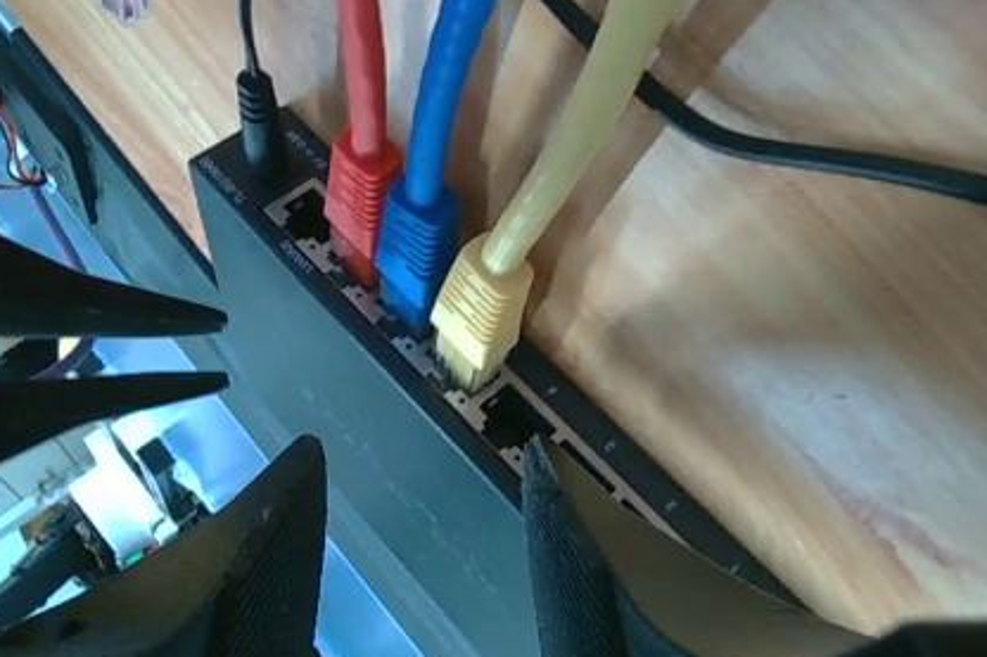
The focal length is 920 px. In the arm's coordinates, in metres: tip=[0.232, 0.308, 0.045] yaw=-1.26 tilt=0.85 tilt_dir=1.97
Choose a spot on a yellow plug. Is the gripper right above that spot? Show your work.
Yellow plug: at (478, 314)
Going straight down, the gripper lands at: (568, 343)
Offset right in the picture ≈ -0.006 m
Offset up in the picture ≈ 0.016 m
Picture right, in the arm's axes = (cos(yaw), sin(yaw)) = (cos(-1.26), sin(-1.26)) = (0.306, -0.952)
Picture up, in the arm's axes = (-sin(yaw), cos(yaw)) = (0.952, 0.306)
Move = offset right · picture right + offset up · picture up = -0.006 · (0.306, -0.952) + 0.016 · (0.952, 0.306) = (0.013, 0.011) m
Goal = tip + move = (0.232, 0.308) + (0.013, 0.011) = (0.245, 0.319) m
Length of the move = √(0.013² + 0.011²) = 0.017 m
Lined up (within 0.02 m)? 0.017 < 0.02, so yes
